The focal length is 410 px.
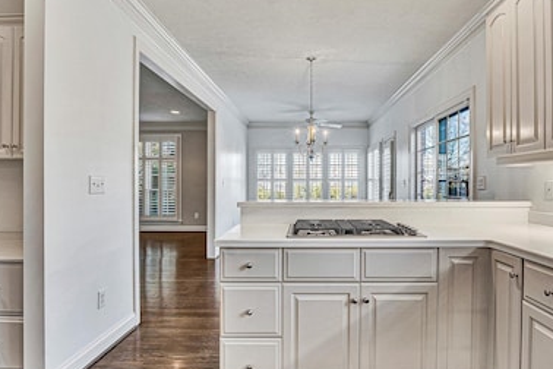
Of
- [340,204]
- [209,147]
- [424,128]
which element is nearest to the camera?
[340,204]

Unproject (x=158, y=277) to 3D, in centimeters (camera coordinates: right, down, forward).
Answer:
(-150, 120, 532)

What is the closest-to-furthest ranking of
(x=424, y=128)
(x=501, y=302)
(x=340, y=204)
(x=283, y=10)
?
(x=501, y=302) → (x=340, y=204) → (x=283, y=10) → (x=424, y=128)

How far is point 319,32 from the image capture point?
3.86 m

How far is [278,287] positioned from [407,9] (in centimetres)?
250

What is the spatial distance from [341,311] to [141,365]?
58.5 inches

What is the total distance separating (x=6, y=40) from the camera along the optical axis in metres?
2.64

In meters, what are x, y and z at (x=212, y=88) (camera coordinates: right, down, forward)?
(-0.93, -1.43, 6.10)

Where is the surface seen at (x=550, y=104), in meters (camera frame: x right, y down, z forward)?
(1.33, -0.39, 1.90)

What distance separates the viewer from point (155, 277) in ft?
17.5

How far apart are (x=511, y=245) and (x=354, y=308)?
2.69 ft

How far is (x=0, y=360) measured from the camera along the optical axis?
8.12 feet

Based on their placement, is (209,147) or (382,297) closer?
(382,297)

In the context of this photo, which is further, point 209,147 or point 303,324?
point 209,147

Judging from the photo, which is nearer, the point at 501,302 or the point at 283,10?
the point at 501,302

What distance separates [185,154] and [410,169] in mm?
5930

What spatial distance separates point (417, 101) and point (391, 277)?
3.92 m

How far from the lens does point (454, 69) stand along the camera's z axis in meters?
4.05

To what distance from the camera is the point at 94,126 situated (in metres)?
2.81

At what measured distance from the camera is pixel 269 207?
9.01 ft

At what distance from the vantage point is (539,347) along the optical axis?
5.34ft

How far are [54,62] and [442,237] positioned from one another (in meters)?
2.36

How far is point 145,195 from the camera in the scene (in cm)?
1009
